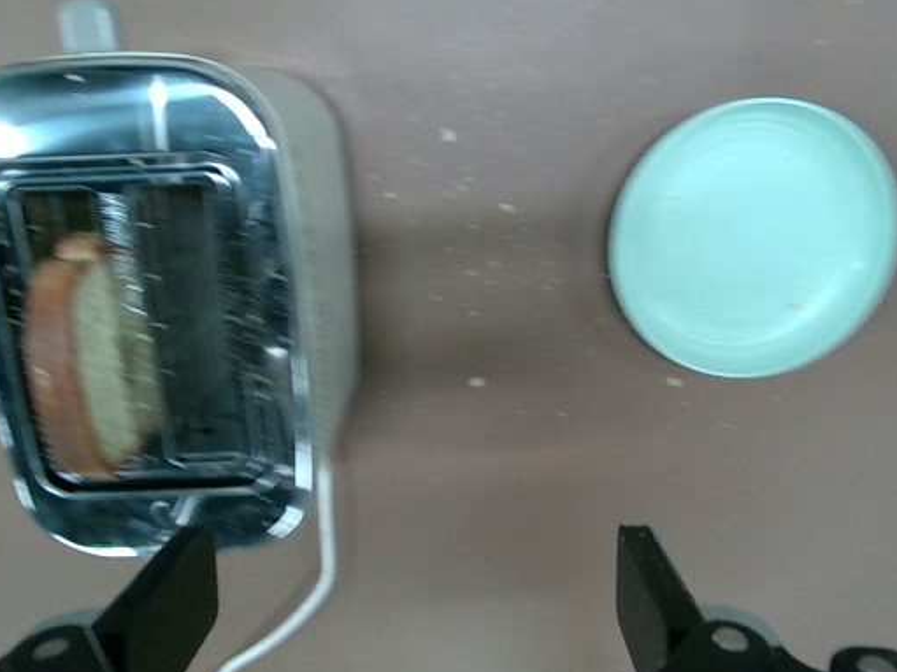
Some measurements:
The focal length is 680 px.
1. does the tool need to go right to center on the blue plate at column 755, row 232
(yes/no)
yes
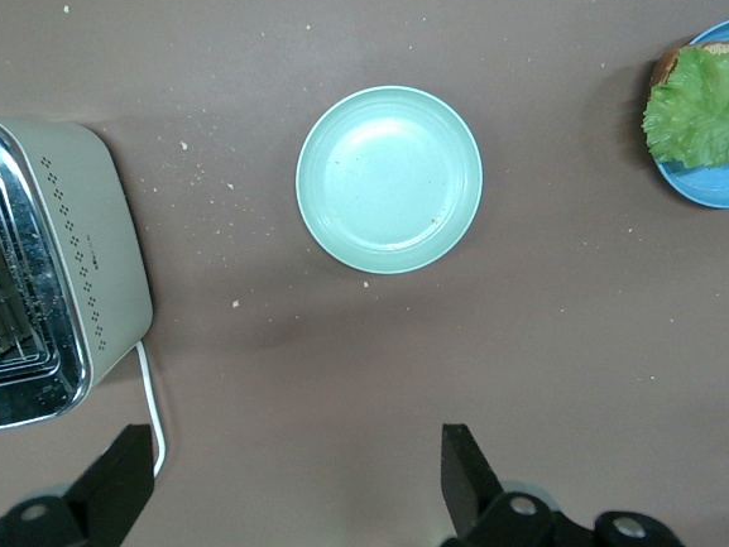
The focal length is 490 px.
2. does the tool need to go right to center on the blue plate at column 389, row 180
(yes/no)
yes
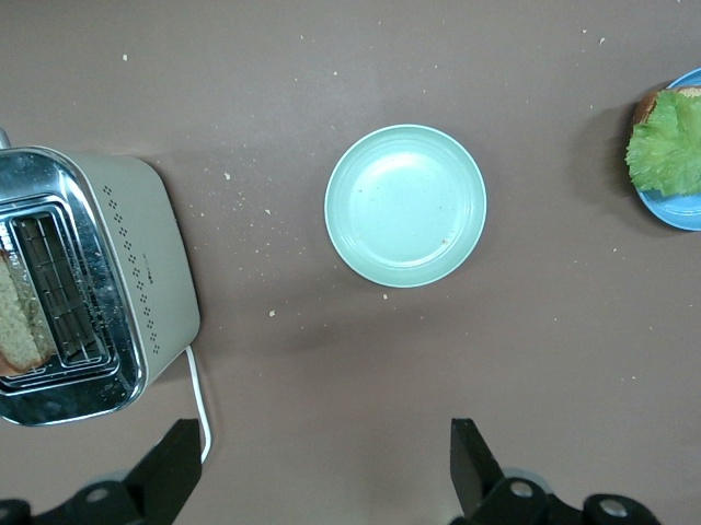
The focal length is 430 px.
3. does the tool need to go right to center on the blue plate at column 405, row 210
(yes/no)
yes
